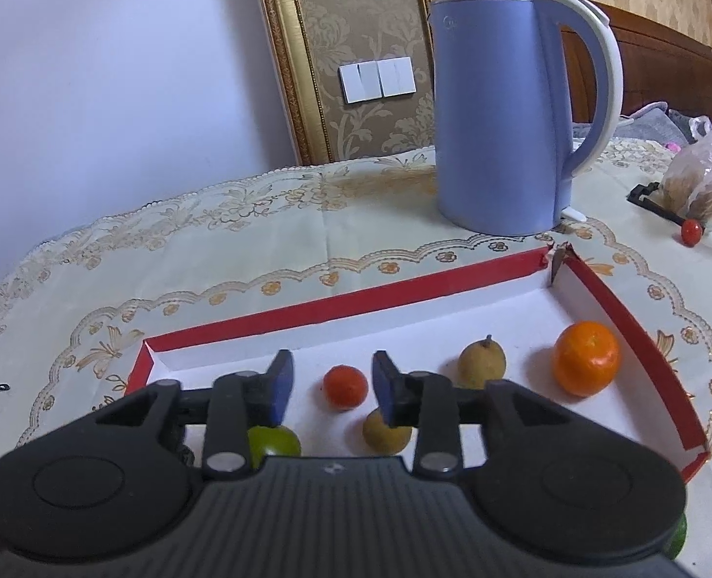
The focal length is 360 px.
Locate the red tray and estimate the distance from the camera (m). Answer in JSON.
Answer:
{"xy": [635, 332], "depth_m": 0.174}

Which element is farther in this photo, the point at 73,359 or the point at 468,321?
the point at 73,359

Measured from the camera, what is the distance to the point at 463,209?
13.53 inches

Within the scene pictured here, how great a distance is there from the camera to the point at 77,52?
0.538m

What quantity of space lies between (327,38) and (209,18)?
0.965 feet

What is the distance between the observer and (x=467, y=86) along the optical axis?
26.9 cm

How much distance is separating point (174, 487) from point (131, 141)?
93.8 cm

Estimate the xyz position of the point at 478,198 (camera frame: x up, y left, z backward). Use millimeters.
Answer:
(85, -118, -325)

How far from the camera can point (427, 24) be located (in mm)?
677

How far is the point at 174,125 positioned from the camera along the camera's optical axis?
0.739 meters

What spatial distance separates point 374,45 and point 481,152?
0.584m

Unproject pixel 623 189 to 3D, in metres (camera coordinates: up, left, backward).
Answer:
(0.124, -0.357, -0.371)

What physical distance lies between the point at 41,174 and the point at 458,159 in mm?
1012

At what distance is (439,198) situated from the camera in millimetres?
381

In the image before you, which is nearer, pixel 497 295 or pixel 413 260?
pixel 497 295

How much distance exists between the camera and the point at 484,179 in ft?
1.015

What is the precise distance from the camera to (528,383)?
0.201 metres
